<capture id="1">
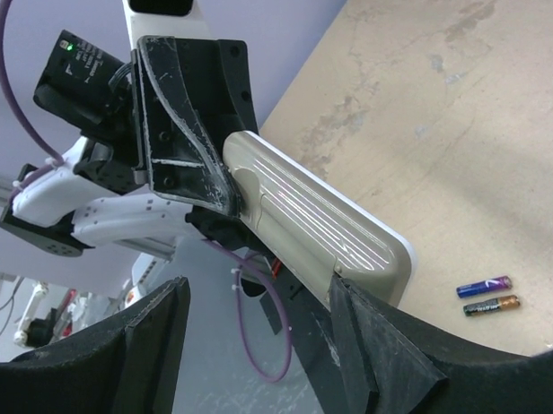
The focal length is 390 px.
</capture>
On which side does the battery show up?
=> right
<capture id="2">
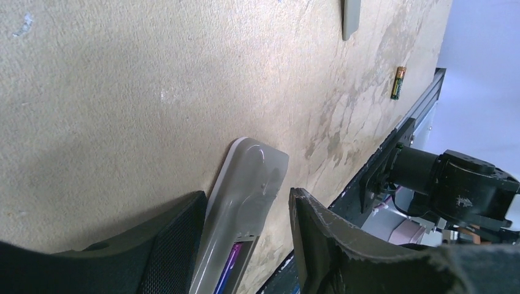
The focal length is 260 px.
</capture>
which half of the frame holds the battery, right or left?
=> right
